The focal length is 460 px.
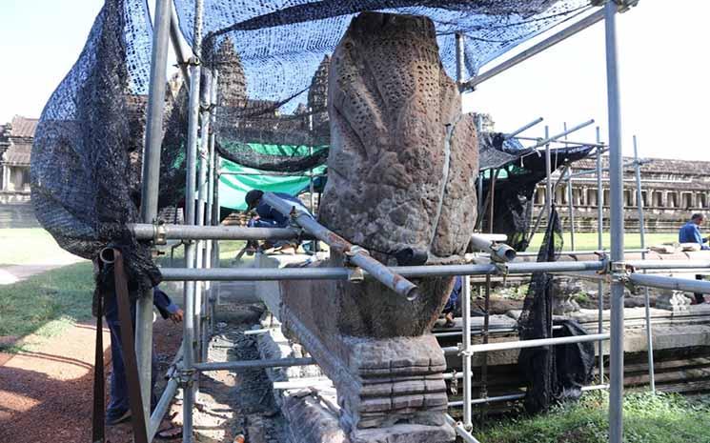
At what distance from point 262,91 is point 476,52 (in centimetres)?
161

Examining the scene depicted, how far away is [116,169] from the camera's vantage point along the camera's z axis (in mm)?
1389

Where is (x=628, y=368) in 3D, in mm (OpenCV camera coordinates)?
(3337, 1790, 5605)

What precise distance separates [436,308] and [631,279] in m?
0.79

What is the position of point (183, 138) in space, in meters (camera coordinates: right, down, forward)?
(-1.34, -0.65, 3.60)

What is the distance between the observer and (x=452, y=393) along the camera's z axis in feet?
15.7

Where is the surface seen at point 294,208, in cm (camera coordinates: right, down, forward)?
(-24, -5, 184)

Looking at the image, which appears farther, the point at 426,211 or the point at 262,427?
the point at 262,427

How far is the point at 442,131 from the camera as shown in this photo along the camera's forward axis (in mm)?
1964

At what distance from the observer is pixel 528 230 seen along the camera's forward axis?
8.43 meters

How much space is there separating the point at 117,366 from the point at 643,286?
12.0 feet

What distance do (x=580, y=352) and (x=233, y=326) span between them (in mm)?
5037

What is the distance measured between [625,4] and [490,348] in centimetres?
225

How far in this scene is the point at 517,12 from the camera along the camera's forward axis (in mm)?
2246

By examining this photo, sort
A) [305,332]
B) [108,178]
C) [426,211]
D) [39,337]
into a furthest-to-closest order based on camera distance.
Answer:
[39,337]
[305,332]
[426,211]
[108,178]

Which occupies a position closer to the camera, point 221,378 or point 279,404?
point 279,404

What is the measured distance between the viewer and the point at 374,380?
1828 mm

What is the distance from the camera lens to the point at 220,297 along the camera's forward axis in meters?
8.59

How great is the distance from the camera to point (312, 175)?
17.6ft

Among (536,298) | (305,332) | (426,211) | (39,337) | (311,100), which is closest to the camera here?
(426,211)

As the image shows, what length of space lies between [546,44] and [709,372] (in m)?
5.93

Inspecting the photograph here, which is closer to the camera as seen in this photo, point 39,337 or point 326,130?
point 326,130

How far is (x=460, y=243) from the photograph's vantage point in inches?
78.7
